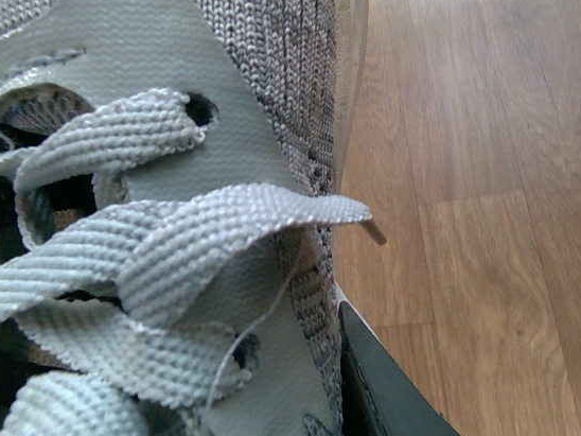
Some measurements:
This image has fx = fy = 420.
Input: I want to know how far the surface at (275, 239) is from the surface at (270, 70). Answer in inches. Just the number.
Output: 1.1
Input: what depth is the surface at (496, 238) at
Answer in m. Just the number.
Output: 0.455
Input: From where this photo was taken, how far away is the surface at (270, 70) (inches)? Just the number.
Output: 2.8
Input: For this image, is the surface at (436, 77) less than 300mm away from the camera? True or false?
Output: False
